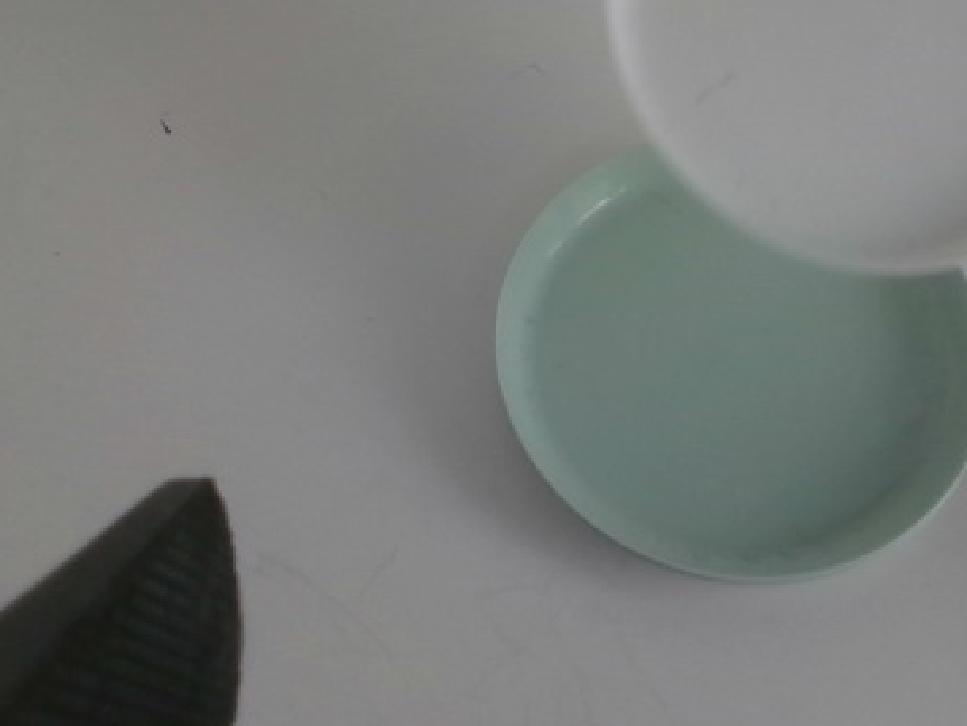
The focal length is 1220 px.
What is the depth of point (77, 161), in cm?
55.3
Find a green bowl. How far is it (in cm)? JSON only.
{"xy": [729, 402], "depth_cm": 48.8}
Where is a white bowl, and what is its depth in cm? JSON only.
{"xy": [865, 9], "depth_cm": 41.3}
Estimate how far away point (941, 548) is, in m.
0.455
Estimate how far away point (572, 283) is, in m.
0.525
